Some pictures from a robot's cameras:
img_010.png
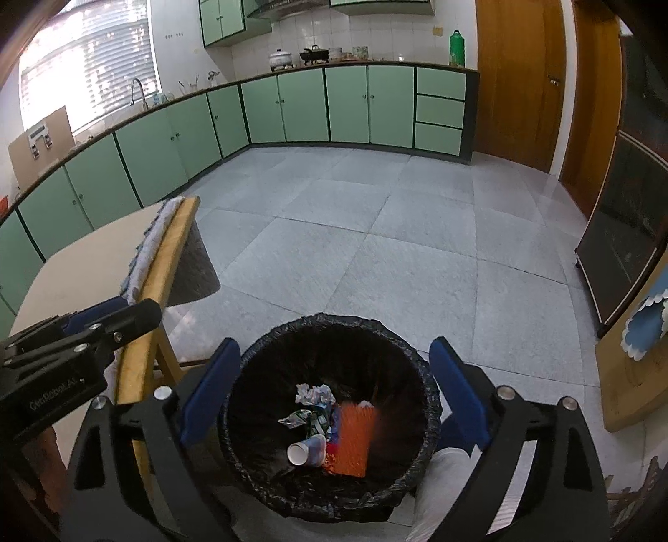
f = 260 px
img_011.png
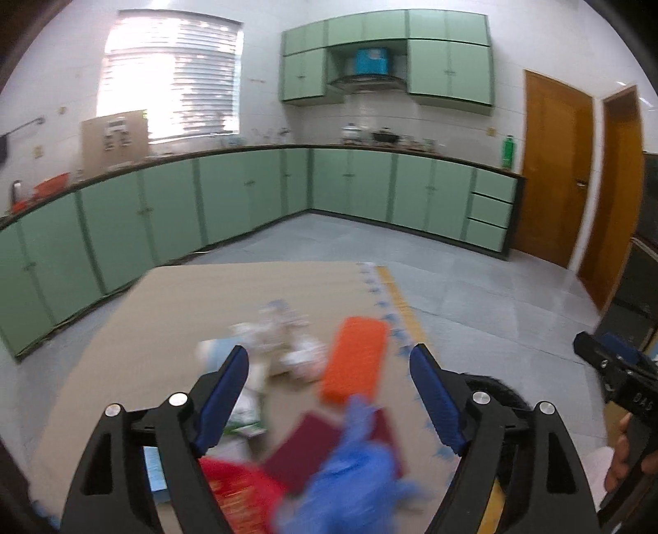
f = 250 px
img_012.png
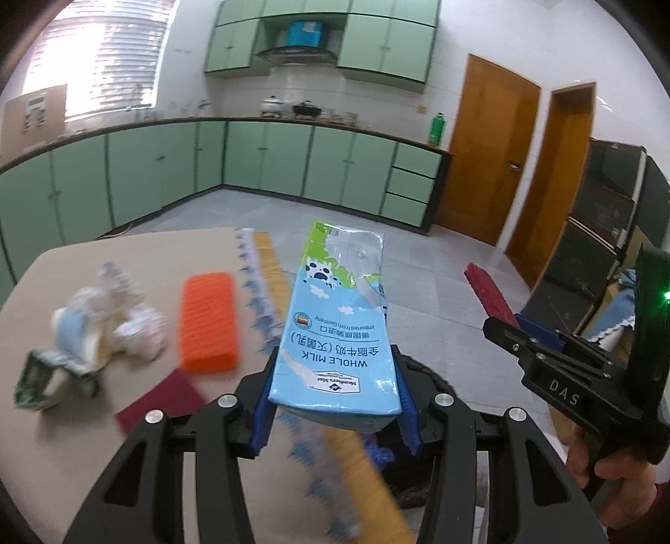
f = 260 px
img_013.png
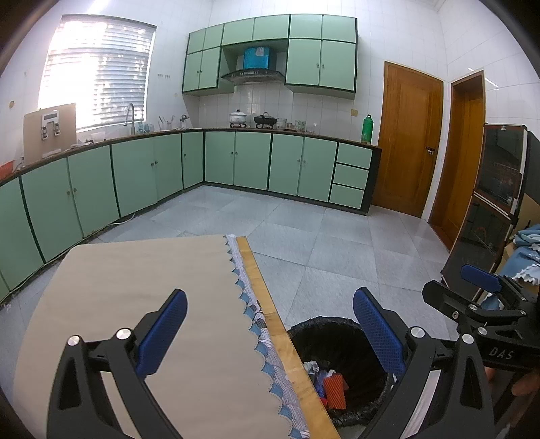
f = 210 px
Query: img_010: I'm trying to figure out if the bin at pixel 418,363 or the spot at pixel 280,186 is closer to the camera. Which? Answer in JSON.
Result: {"estimate": "bin at pixel 418,363"}
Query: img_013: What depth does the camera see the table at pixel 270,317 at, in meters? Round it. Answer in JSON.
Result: {"estimate_m": 0.3}
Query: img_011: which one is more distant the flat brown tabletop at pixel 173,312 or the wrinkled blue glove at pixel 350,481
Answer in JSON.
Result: {"estimate": "flat brown tabletop"}
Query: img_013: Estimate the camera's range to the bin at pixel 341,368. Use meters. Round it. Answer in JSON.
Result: {"estimate_m": 0.6}
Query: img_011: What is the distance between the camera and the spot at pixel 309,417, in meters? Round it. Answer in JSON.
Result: {"estimate_m": 0.2}
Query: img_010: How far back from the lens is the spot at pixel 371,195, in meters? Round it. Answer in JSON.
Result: {"estimate_m": 1.3}
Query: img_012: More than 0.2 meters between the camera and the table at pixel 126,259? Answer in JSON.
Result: {"estimate": true}
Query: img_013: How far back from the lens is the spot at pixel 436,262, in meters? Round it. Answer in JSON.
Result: {"estimate_m": 1.4}
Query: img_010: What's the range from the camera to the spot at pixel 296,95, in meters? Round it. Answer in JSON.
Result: {"estimate_m": 1.8}
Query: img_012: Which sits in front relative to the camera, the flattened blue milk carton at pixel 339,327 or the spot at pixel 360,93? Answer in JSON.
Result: {"estimate": "flattened blue milk carton at pixel 339,327"}
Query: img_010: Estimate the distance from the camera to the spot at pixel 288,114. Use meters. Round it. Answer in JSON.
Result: {"estimate_m": 2.0}
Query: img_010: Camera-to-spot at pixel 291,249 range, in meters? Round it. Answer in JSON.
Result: {"estimate_m": 1.1}
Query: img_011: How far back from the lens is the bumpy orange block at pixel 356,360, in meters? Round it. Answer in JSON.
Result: {"estimate_m": 0.3}
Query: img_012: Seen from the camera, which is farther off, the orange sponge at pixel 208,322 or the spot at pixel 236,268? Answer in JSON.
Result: {"estimate": "spot at pixel 236,268"}
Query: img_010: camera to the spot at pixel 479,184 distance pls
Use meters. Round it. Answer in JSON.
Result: {"estimate_m": 1.4}
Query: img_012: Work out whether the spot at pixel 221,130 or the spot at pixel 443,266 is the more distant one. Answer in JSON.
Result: {"estimate": "spot at pixel 221,130"}
